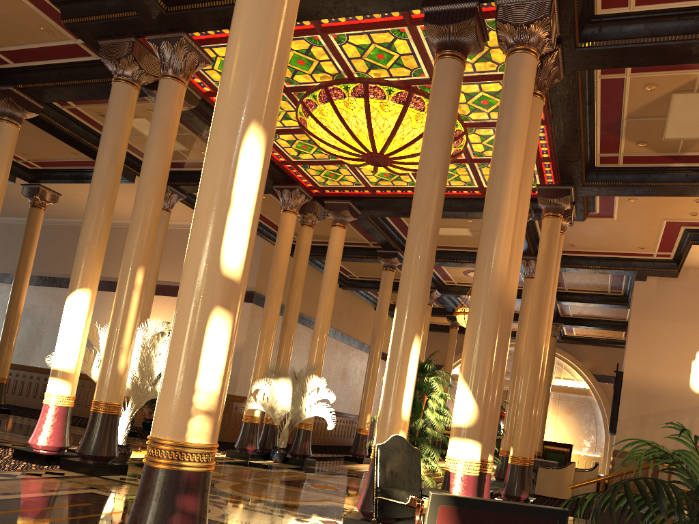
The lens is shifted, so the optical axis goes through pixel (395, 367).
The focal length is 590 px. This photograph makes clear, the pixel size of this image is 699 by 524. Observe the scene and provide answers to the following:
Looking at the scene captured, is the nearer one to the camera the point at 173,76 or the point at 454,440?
the point at 454,440

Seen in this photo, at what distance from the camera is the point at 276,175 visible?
12.6 metres

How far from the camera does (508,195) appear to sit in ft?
20.6

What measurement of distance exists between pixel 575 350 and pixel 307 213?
681 inches

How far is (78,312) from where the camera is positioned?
8.01m

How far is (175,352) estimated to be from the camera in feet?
10.3

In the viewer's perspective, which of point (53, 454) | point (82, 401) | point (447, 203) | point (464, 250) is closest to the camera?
point (53, 454)

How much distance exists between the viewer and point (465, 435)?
6.03 meters

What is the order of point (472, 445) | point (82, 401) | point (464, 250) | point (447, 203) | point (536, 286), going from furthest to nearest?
1. point (82, 401)
2. point (464, 250)
3. point (447, 203)
4. point (536, 286)
5. point (472, 445)

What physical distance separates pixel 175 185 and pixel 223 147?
1181 cm

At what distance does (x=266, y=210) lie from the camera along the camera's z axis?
51.1 ft

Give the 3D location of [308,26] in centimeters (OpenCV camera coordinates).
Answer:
(-122, -451, 786)

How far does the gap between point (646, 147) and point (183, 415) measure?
919 cm

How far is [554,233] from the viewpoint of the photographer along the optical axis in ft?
35.7

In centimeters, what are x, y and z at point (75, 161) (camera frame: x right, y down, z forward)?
(-766, -488, 1404)

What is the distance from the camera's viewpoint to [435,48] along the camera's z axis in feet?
22.7

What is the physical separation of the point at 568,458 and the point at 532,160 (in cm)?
1838

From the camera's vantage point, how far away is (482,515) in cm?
254

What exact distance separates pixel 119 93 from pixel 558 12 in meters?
5.91

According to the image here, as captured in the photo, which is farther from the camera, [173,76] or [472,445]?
[173,76]

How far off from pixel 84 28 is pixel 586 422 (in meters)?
23.5

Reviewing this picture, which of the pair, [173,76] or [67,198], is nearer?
[173,76]

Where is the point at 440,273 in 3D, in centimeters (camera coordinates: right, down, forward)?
(140, -307, 1927)
